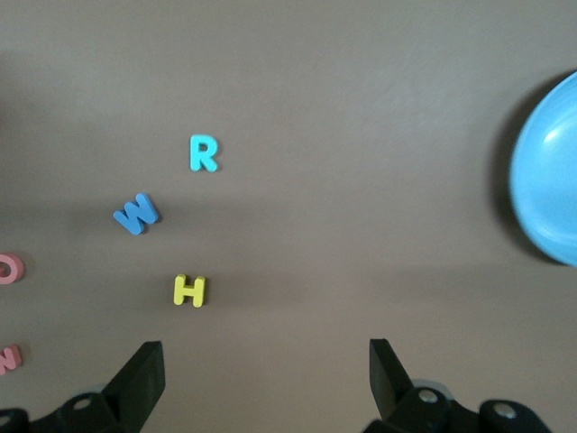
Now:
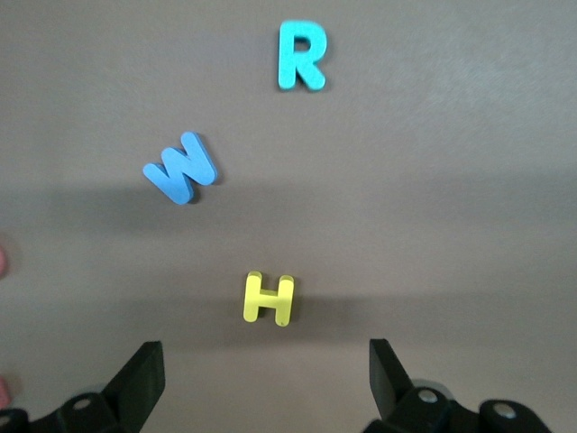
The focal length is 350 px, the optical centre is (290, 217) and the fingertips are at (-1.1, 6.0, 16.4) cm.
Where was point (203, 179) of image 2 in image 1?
[149, 220]
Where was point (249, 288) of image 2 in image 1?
[177, 284]
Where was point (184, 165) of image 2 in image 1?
[137, 212]
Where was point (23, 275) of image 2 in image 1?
[35, 278]
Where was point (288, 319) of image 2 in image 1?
[201, 302]
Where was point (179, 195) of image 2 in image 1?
[135, 229]
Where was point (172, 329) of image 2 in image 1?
[131, 311]
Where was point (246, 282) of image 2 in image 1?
[175, 281]
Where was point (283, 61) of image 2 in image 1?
[193, 156]
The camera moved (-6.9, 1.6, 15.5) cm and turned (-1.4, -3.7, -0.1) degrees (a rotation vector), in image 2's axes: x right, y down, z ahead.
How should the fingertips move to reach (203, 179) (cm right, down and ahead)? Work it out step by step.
Same point in image 1: (149, 220)
Lens distortion: small
With the camera's turn undone = (149, 220) rotated by (1.4, 3.7, 0.1) degrees = (175, 211)
Disparity in y = 211 - 179 = 32 px
Pixels from centre = 211 - 217 = -6 px
Depth = (focal length · move down - pixels from centre · move ahead) / disparity = (350 · 1.6 - (-6) · 15.5) / 32 = (560 - (-93)) / 32 = 653 / 32 = 20.4 cm
Right of the camera = (x - centre x) · depth / focal length = (203 - 290) · 20.4 / 350 = -5.1 cm
Down from the camera = (y - centre y) · depth / focal length = (179 - 217) · 20.4 / 350 = -2.2 cm
Offset = (right, down, depth) - fingertips = (-5.1, -2.2, 20.4) - (-1.1, 6.0, 16.4) = (-4.0, -8.2, 4.0) cm
Between the fingers? no
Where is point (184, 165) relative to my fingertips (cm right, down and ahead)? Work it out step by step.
Same point in image 1: (137, 212)
Lens distortion: small
With the camera's turn undone = (137, 212) rotated by (1.4, 3.7, 0.1) degrees = (163, 203)
Disparity in y = 203 - 165 = 38 px
Pixels from centre = 203 - 217 = -14 px
Depth = (focal length · move down - pixels from centre · move ahead) / disparity = (350 · 1.6 - (-14) · 15.5) / 38 = (560 - (-217)) / 38 = 777 / 38 = 20.4 cm
Right of the camera = (x - centre x) · depth / focal length = (184 - 290) · 20.4 / 350 = -6.2 cm
Down from the camera = (y - centre y) · depth / focal length = (165 - 217) · 20.4 / 350 = -3.0 cm
Offset = (right, down, depth) - fingertips = (-6.2, -3.0, 20.4) - (-1.1, 6.0, 16.4) = (-5.1, -9.0, 4.0) cm
Between the fingers? no
